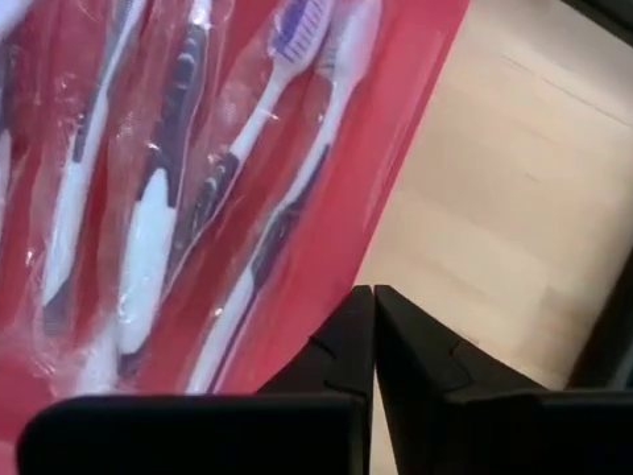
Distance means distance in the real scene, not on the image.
the spot at pixel (344, 314) distance from the spot at pixel (104, 223): 4.1 inches.
the spot at pixel (104, 223) z-depth: 6.0 inches.
the spot at pixel (3, 58) distance to camera: 5.6 inches.
